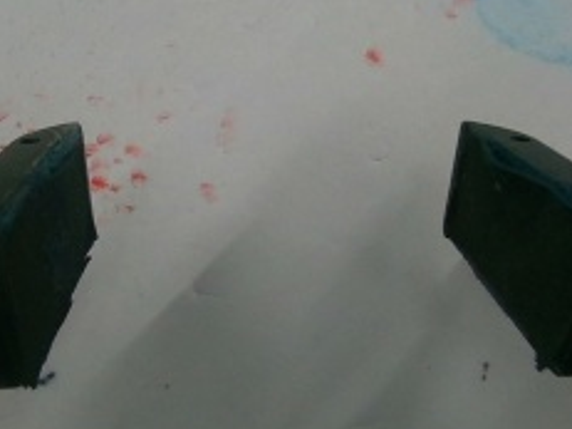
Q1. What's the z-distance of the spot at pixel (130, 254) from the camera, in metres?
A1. The spot at pixel (130, 254) sits about 0.124 m away.

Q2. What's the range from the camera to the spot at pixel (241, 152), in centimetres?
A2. That's 13.2 cm.

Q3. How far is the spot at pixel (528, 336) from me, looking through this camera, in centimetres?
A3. Roughly 8.8 cm.

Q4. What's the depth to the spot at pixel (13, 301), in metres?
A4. Approximately 0.074 m.

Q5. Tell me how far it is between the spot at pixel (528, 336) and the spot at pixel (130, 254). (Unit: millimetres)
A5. approx 83 mm

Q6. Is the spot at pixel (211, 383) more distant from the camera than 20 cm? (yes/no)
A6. no

